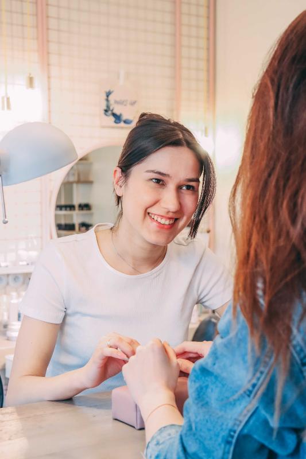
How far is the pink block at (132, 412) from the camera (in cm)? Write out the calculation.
Endpoints: (111, 412), (187, 396)
True size ≈ 14.2 cm
Size in pixels = √((187 - 111)² + (412 - 396)²) = 78 px
Focal length ≈ 520 px
Depth = focal length · true size / size in pixels = 520 · 14.2 / 78 = 94.7 cm
